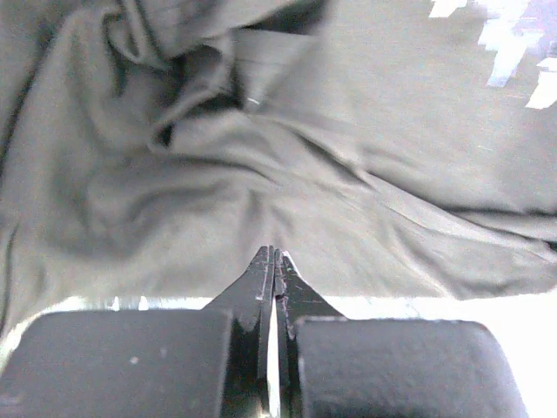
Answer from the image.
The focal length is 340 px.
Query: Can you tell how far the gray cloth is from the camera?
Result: 16cm.
